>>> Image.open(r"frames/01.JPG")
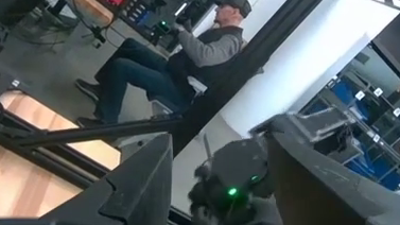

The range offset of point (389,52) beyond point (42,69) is 2.04m.
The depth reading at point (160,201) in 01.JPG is 0.09m.
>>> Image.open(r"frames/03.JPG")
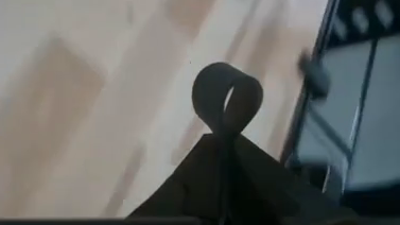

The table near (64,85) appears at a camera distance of 0.21m.
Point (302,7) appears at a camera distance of 0.40m.
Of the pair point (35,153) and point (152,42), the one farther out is point (152,42).
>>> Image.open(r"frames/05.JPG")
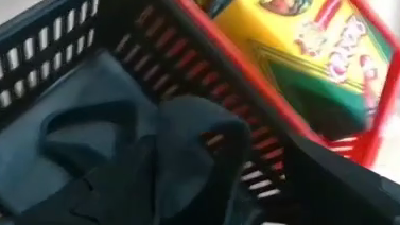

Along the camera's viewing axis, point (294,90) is 0.18m out.
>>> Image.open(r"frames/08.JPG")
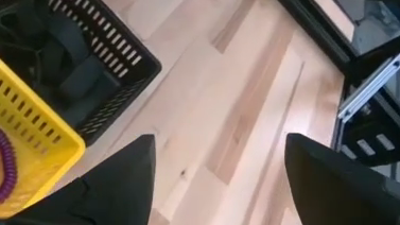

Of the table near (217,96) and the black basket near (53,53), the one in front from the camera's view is the black basket.
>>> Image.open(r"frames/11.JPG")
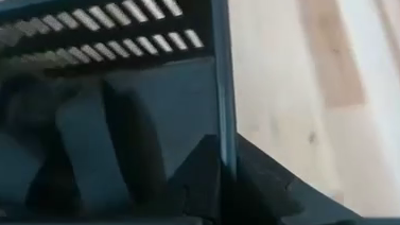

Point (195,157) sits 0.09m from the camera.
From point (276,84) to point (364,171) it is 0.11m.
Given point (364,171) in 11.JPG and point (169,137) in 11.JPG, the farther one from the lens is point (364,171) in 11.JPG.
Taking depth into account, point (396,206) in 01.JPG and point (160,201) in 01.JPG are 0.05m apart.
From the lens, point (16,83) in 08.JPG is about 0.23m away.
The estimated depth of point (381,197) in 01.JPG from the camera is 0.07m.
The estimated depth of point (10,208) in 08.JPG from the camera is 0.23m.
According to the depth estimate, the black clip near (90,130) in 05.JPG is 0.17m from the camera.
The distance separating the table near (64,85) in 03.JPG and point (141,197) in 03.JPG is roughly 0.09m.
